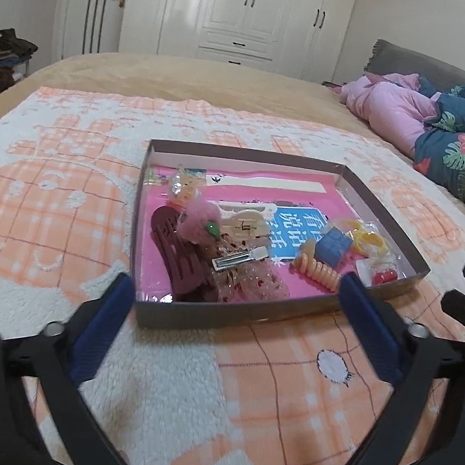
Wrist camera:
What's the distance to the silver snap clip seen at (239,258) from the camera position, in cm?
20.1
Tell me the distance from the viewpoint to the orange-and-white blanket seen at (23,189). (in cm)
22.4
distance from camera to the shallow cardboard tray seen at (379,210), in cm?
31.8
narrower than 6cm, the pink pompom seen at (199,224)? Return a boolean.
true
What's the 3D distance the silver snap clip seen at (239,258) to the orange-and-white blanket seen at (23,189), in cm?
25.2
